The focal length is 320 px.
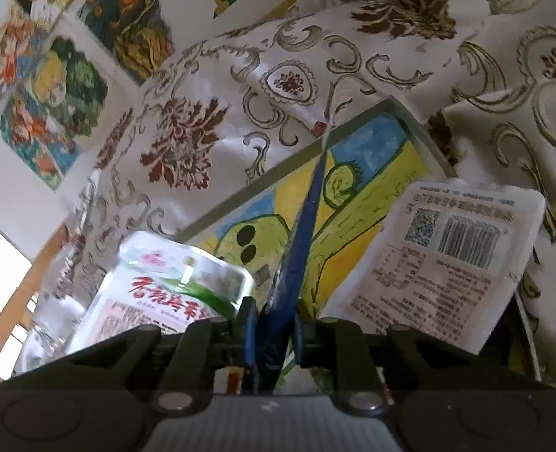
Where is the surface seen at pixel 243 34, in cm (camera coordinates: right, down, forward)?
(-5.5, -31.8, 47.2)

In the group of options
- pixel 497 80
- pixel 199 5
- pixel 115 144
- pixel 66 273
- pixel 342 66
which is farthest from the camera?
pixel 199 5

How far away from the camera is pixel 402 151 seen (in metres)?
0.245

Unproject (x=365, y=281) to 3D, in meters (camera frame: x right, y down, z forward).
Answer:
(0.049, 0.031, 0.175)

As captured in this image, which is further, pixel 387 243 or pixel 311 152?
pixel 311 152

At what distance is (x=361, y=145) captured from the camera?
271 mm

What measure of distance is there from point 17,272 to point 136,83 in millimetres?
1241

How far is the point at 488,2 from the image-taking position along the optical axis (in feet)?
0.716

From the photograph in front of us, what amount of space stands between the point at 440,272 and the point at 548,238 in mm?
71

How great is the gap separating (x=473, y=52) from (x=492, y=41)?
2.1 centimetres

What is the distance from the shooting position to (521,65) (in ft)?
0.556

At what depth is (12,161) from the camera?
0.943 m

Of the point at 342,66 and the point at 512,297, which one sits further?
the point at 342,66

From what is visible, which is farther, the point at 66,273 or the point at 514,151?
the point at 66,273

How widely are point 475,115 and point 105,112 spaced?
100.3 centimetres

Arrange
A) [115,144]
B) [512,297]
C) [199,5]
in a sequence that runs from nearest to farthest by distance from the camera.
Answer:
1. [512,297]
2. [115,144]
3. [199,5]

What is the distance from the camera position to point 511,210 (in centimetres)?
12.0

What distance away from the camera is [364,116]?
26.8cm

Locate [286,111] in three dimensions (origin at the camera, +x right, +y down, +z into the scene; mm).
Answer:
(10, -129, 350)

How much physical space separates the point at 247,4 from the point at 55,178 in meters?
0.896

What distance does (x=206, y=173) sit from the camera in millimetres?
405

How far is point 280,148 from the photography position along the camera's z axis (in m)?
0.362

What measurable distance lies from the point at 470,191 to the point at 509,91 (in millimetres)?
83
